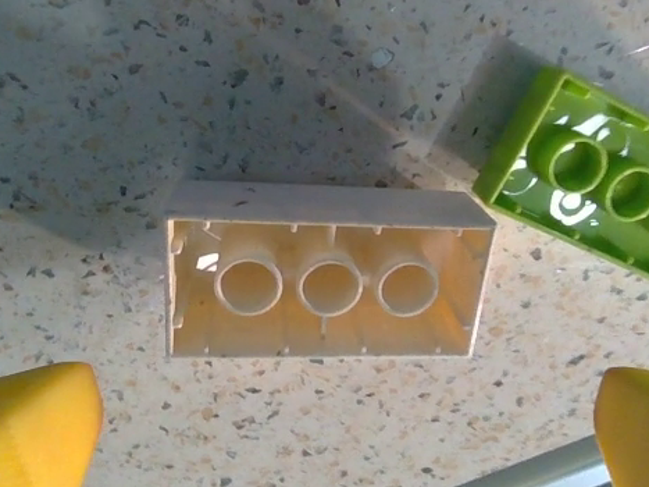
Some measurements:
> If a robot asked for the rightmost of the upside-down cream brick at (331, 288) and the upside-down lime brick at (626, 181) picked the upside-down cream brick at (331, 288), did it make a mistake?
yes
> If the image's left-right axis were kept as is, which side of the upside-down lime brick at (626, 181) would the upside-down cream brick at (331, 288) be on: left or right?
left
